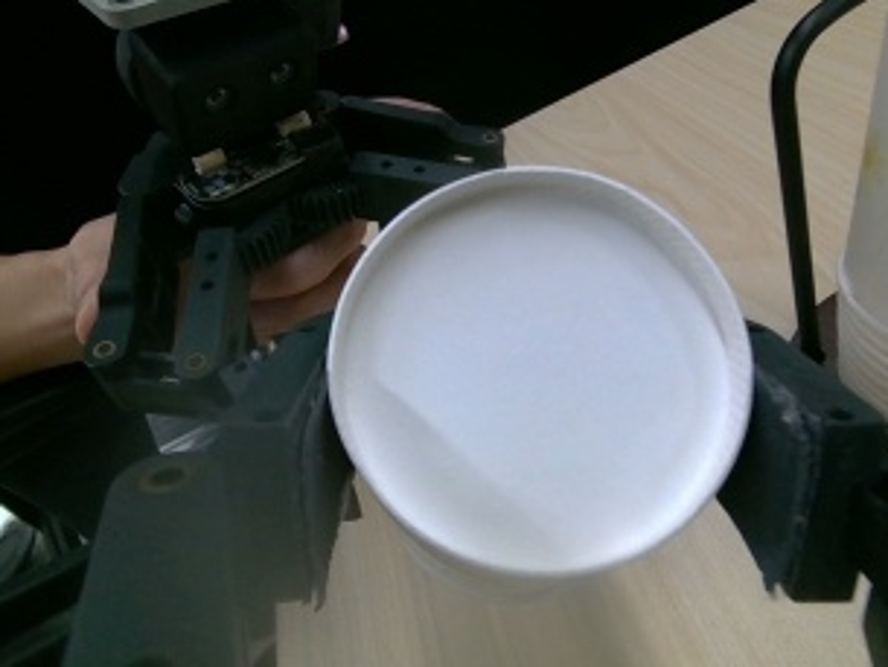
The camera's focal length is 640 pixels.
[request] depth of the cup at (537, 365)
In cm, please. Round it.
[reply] 8 cm
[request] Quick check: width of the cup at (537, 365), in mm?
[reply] 51 mm
